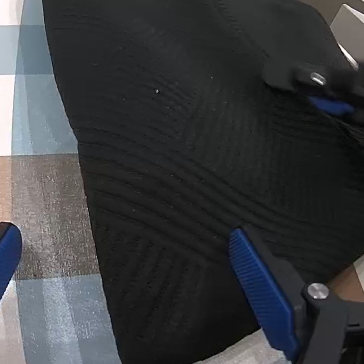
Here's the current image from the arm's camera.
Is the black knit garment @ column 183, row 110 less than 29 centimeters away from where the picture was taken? yep
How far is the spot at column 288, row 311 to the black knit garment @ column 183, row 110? 11.2 centimeters
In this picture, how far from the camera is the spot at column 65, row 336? 11.6 centimeters
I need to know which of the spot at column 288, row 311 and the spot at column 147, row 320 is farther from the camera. the spot at column 147, row 320
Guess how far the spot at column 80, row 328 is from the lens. 12.0 centimeters
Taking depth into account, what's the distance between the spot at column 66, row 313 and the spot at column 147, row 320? 3.8 centimeters
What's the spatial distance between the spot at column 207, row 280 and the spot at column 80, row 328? 5.9 centimeters
